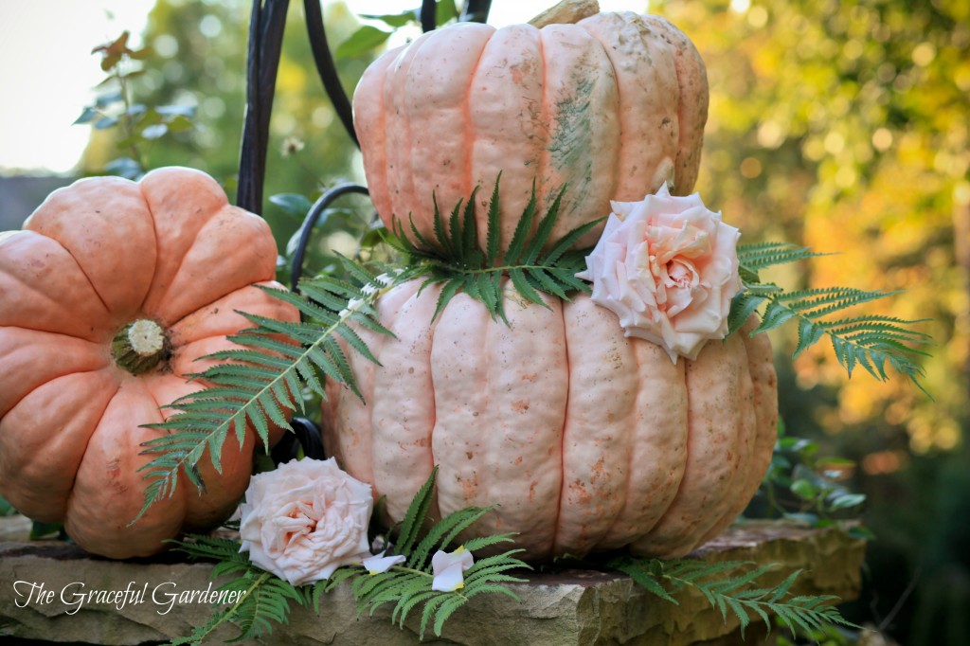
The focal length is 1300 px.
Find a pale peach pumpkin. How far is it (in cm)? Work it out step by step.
Location: (557, 425)
Edges: (332, 394), (770, 452)
Apparent span = sqrt((770 - 332)^2 + (452 - 394)^2) = 442 px
True span ≈ 29.8 cm
Distance from the camera = focal length * true span / apparent span = 1300 * 29.8 / 442 = 87.6 cm
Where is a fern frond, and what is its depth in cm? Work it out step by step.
Location: (264, 377)
Edges: (132, 521), (402, 278)
Apparent span = sqrt((402 - 132)^2 + (521 - 278)^2) = 363 px
True span ≈ 24.9 cm
Distance from the camera = focal length * true span / apparent span = 1300 * 24.9 / 363 = 89.2 cm
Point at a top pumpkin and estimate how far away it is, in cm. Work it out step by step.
Location: (531, 119)
Edges: (360, 136), (706, 98)
Apparent span = sqrt((706 - 360)^2 + (136 - 98)^2) = 348 px
True span ≈ 24.3 cm
Distance from the camera = focal length * true span / apparent span = 1300 * 24.3 / 348 = 90.8 cm
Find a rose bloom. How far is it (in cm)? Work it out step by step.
Location: (668, 272)
Edges: (631, 202), (702, 346)
Apparent span = sqrt((702 - 631)^2 + (346 - 202)^2) = 161 px
True span ≈ 10.6 cm
Distance from the camera = focal length * true span / apparent span = 1300 * 10.6 / 161 = 85.6 cm
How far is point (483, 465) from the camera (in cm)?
86.6
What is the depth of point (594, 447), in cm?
85.7
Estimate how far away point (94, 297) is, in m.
0.91
